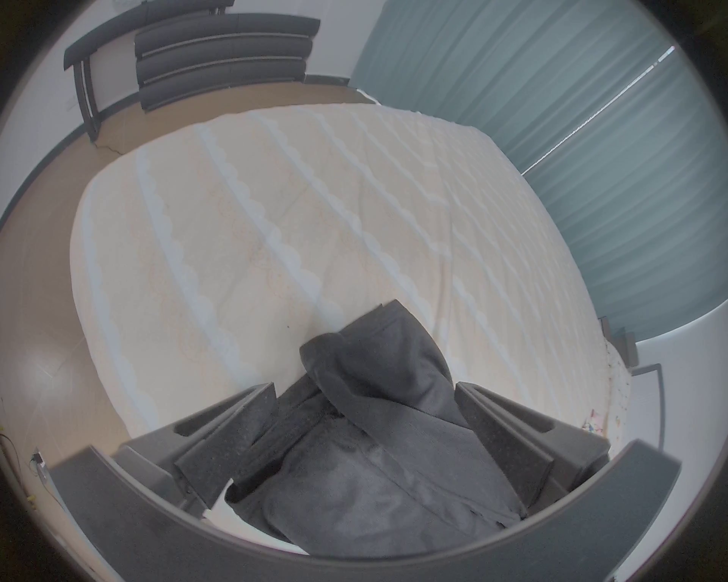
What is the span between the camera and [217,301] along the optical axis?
0.397ft

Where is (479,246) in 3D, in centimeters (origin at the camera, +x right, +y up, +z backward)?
(18.0, 6.9, -27.3)

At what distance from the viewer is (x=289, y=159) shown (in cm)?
18.8

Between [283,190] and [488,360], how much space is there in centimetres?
29.5

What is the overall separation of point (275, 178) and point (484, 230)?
32.6 centimetres

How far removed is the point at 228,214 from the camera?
0.143 m

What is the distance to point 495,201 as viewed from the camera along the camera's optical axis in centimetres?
38.8

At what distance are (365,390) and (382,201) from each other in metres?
0.202

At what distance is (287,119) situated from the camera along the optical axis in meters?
0.206

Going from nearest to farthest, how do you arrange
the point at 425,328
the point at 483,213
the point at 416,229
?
1. the point at 425,328
2. the point at 416,229
3. the point at 483,213

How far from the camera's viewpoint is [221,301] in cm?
12.2

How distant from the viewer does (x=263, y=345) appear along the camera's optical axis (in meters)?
0.125

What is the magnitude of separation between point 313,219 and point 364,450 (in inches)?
7.67

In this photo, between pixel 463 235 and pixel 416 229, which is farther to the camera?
pixel 463 235

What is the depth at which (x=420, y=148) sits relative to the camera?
0.324 m

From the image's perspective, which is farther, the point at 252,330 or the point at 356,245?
the point at 356,245

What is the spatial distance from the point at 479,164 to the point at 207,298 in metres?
0.666

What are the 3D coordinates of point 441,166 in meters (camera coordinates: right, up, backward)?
(0.154, 0.243, -0.328)

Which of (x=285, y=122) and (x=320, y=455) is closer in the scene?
(x=320, y=455)

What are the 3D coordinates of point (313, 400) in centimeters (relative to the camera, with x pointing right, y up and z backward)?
(-3.4, -7.4, -12.1)

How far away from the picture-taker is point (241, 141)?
16.8cm

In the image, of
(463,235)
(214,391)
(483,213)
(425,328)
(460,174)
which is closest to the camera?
(214,391)

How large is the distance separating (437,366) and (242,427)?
149 mm
